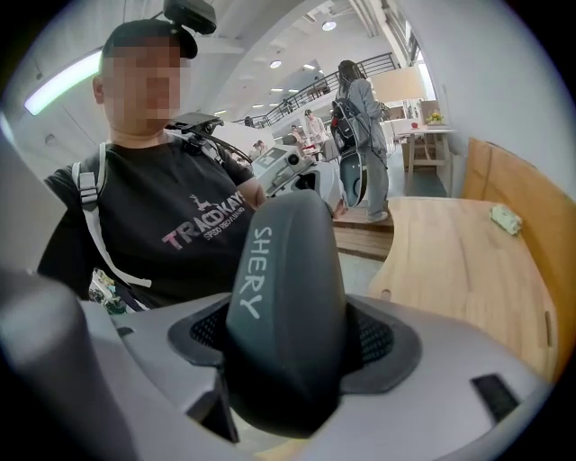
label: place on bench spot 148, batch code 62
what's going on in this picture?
a wide-angle view shows a dark object with white lettering up close, a person in a black t-shirt and cap on the left, a wooden bench on the right, and more people in a bright indoor space behind.

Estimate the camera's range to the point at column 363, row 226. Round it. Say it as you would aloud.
fifty-six inches

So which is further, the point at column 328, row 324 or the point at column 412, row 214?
the point at column 412, row 214

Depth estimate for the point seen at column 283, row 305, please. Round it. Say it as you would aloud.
three inches

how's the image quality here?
it's brightly lit but a bit soft, with strong fisheye distortion and dark corners.

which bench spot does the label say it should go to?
spot 148

